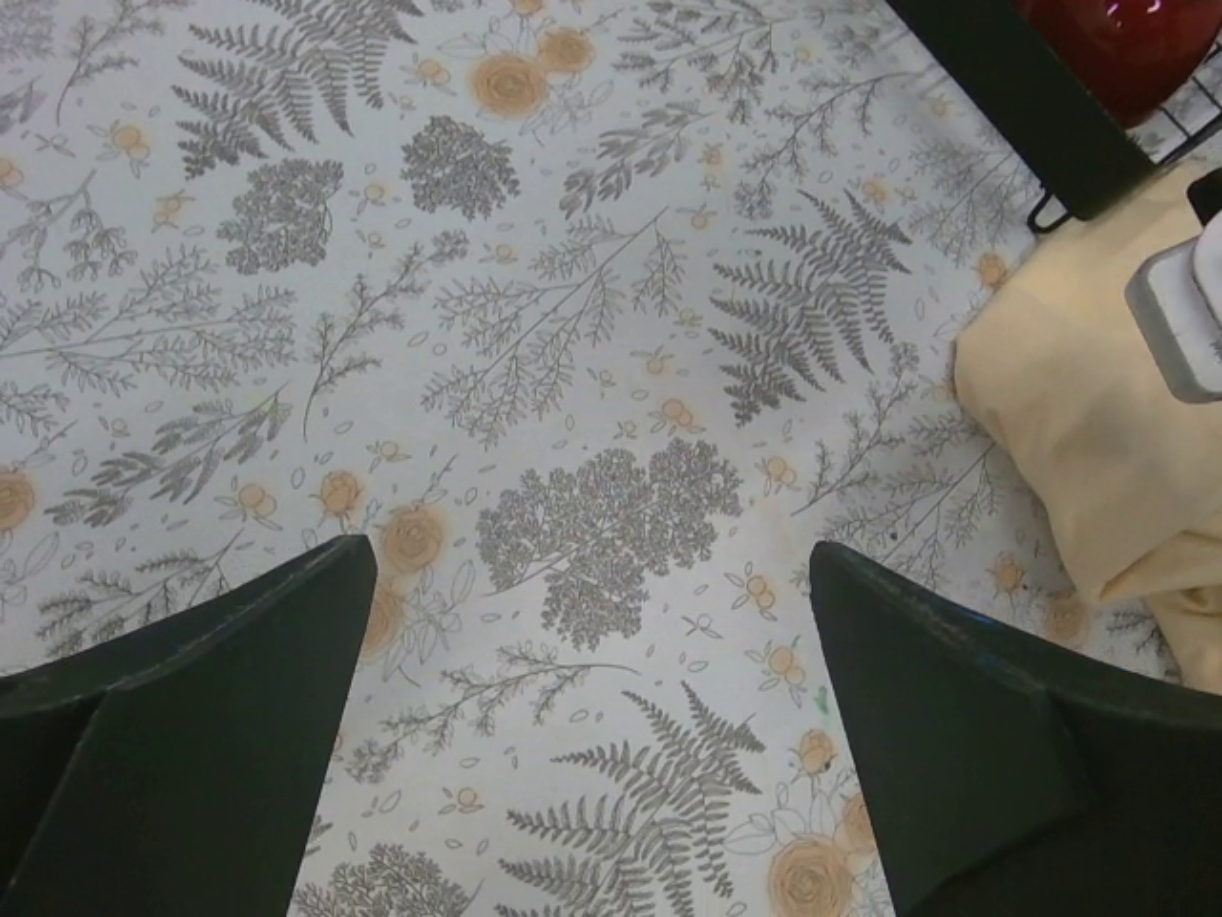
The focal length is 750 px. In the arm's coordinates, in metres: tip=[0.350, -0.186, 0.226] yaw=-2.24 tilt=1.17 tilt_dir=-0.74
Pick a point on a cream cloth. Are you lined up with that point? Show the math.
Cream cloth: pixel (1058, 377)
Going straight down, the gripper lands at: (519, 626)
Error right in the picture ≈ 0.262 m
Error up in the picture ≈ 0.125 m
Picture right, in the arm's axes = (cos(yaw), sin(yaw)) = (cos(-2.24), sin(-2.24)) = (-0.620, -0.784)
Picture up, in the arm's axes = (-sin(yaw), cos(yaw)) = (0.784, -0.620)
Move = error right × picture right + error up × picture up = 0.262 × (-0.620, -0.784) + 0.125 × (0.784, -0.620) = (-0.064, -0.283) m
Target = tip + move = (0.350, -0.186) + (-0.064, -0.283) = (0.286, -0.469) m
Distance to move = √((-0.064)² + (-0.283)²) = 0.290 m
Lined up (within 0.02 m)? 0.290 ≥ 0.02, so no
